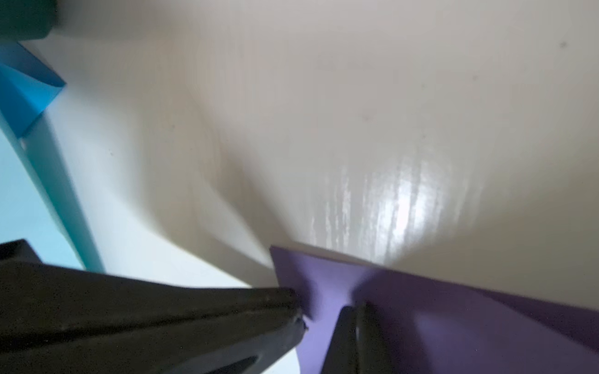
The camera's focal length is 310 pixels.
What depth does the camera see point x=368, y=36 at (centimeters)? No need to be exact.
6 cm.
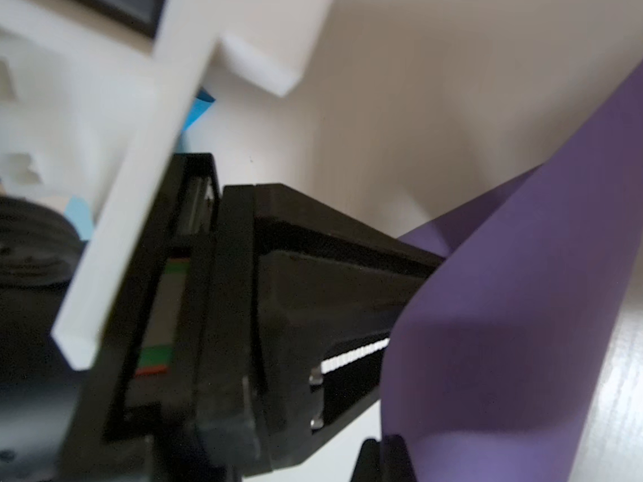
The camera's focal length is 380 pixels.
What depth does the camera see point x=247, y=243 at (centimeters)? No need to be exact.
10 cm.
